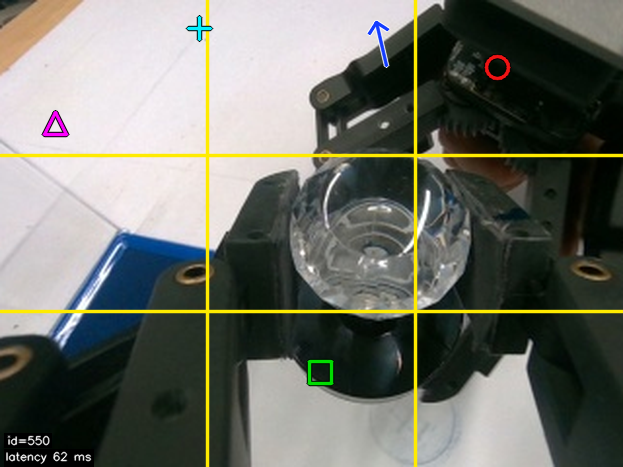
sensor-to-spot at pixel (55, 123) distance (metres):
0.351
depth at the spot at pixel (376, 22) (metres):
0.380
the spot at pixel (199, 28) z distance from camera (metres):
0.408
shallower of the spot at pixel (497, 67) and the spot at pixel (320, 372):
spot at pixel (320, 372)
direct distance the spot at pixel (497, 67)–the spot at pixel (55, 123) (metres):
0.345
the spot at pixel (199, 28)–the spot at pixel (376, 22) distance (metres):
0.167
